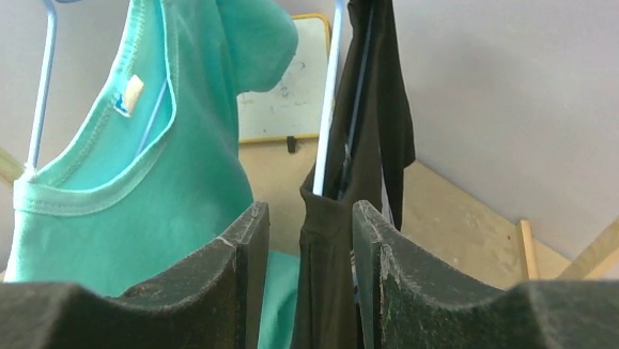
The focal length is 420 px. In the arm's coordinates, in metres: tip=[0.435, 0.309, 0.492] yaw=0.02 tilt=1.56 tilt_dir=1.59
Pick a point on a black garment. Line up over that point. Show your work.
Black garment: at (320, 317)
Spot straight below the gripper: (324, 271)
Error right in the picture: about -0.004 m
Error up in the picture: about -0.014 m
Picture right, in the arm's axes = (cos(yaw), sin(yaw)) = (cos(0.02), sin(0.02)) = (1.000, 0.020)
Picture up, in the arm's axes = (-sin(yaw), cos(yaw)) = (-0.020, 1.000)
Move = error right * picture right + error up * picture up = -0.004 * (1.000, 0.020) + (-0.014) * (-0.020, 1.000) = (-0.004, -0.014) m
Target = tip + move = (0.435, 0.309) + (-0.004, -0.014) = (0.431, 0.295) m
Length of the move = sqrt((-0.004)^2 + (-0.014)^2) = 0.015 m
Already lined up (within 0.02 m)? 0.015 < 0.02, so yes
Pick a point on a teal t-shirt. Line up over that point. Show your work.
Teal t-shirt: at (143, 186)
Spot straight below the gripper: (324, 271)
Error right in the picture: about -0.132 m
Error up in the picture: about 0.092 m
Picture right, in the arm's axes = (cos(yaw), sin(yaw)) = (cos(0.02), sin(0.02)) = (1.000, 0.020)
Picture up, in the arm's axes = (-sin(yaw), cos(yaw)) = (-0.020, 1.000)
Move = error right * picture right + error up * picture up = -0.132 * (1.000, 0.020) + 0.092 * (-0.020, 1.000) = (-0.134, 0.089) m
Target = tip + move = (0.435, 0.309) + (-0.134, 0.089) = (0.301, 0.398) m
Length of the move = sqrt((-0.134)^2 + 0.089^2) = 0.161 m
Already lined up (within 0.02 m)? 0.161 >= 0.02, so no
